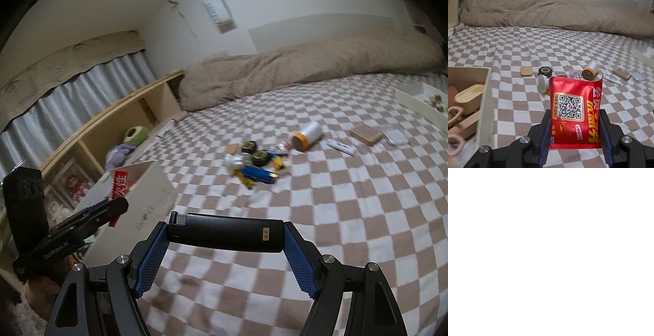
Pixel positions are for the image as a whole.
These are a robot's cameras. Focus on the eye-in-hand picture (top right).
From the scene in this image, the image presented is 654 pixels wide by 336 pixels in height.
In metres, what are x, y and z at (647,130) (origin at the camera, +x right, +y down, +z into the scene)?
(0.258, 0.131, 0.298)

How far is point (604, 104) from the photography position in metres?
0.38

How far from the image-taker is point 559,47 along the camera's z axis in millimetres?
673

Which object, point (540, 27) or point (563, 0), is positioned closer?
point (540, 27)

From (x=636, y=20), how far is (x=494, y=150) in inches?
54.26

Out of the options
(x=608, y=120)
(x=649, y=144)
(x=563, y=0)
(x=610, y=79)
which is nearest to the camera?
(x=608, y=120)

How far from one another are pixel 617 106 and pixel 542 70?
276mm

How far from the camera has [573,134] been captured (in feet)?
0.34

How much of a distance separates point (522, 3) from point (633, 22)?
946mm

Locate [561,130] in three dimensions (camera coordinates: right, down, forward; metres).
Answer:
(0.008, 0.036, 0.105)

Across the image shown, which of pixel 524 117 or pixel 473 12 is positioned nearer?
pixel 524 117

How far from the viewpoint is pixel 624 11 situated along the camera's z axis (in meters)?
1.05

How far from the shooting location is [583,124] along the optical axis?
10.6 centimetres

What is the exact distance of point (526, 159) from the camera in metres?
0.07

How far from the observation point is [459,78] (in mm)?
257

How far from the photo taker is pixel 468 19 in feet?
2.46

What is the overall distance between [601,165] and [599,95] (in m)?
0.19
